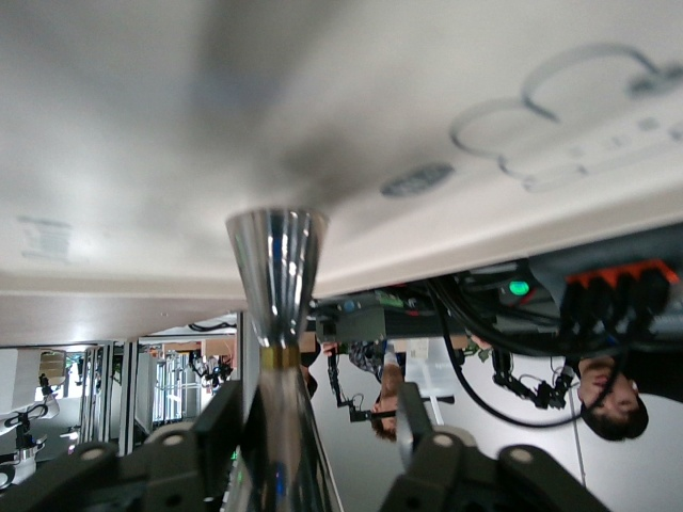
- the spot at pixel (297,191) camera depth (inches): 5.2
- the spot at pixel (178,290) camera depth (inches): 10.9
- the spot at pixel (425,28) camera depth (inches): 2.5
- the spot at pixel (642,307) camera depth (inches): 9.1
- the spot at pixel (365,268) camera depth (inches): 10.5
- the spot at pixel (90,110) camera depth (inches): 3.2
